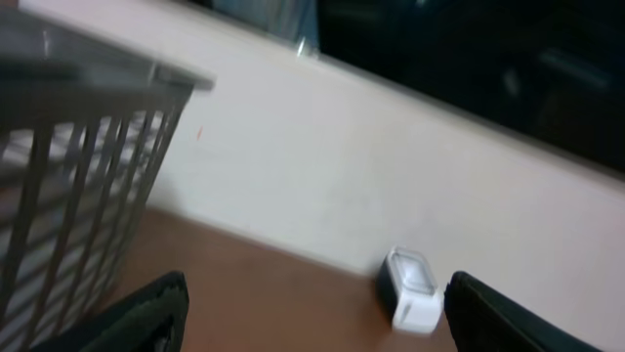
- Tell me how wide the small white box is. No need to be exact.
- 105 mm
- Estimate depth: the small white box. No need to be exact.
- 531 mm
